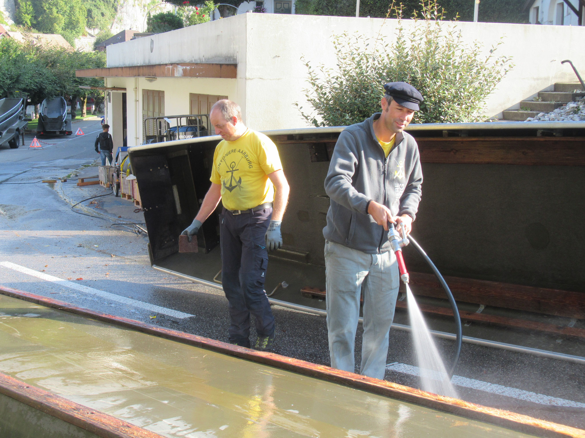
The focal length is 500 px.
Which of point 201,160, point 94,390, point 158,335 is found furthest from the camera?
point 201,160

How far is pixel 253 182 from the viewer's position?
3865mm

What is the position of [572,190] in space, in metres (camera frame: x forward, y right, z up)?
(4.11, 2.28, 0.23)

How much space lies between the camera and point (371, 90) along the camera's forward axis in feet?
22.9

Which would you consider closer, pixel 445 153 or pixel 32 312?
pixel 32 312

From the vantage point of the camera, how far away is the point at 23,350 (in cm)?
286

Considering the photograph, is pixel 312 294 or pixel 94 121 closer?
pixel 312 294

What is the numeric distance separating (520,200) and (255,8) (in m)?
32.7

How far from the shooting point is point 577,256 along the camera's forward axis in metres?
4.28

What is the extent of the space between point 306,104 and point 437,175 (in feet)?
15.8

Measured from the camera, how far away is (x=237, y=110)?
151 inches

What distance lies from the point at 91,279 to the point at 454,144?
4606 millimetres

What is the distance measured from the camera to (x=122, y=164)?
12.1 meters

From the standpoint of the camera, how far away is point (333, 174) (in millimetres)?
2807

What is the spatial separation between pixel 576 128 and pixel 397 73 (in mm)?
3913

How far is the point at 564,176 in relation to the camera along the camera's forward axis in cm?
409

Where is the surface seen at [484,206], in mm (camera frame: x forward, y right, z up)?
(4605, 1757, 119)

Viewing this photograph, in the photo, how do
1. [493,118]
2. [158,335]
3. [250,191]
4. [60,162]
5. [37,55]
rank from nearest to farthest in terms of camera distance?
[158,335] → [250,191] → [493,118] → [60,162] → [37,55]

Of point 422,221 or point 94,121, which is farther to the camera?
point 94,121

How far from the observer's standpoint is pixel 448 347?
170 inches

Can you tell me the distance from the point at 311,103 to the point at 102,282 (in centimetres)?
407

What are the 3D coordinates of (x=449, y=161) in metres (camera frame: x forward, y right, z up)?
(4.54, 1.41, 0.52)

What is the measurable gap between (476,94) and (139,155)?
15.3 feet
